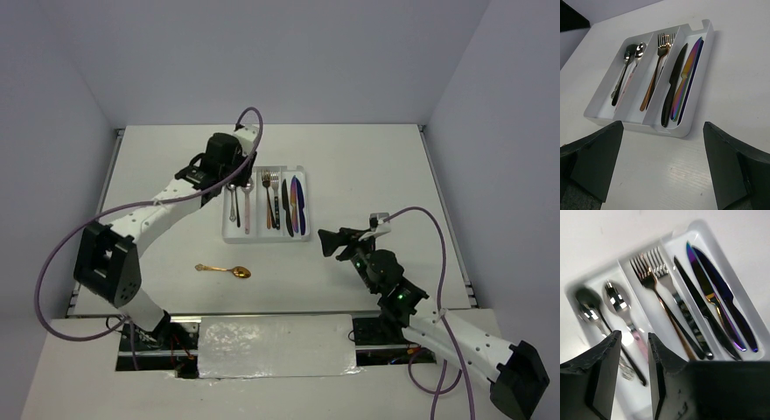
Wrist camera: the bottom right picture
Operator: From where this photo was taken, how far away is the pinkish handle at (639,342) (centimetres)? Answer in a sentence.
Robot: It's 29.6 cm away.
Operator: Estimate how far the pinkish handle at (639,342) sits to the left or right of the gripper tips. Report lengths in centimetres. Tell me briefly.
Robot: Probably 0.4 cm right.
